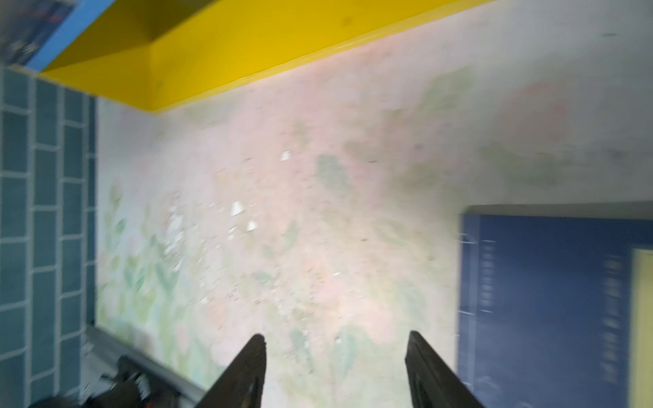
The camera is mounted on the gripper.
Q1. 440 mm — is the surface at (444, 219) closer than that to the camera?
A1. Yep

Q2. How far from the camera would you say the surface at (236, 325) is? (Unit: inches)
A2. 12.0 in

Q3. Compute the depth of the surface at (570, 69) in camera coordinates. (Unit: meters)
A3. 0.152 m

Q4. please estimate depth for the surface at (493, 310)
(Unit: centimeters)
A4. 16.2 cm

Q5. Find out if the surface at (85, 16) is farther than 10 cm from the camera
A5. Yep

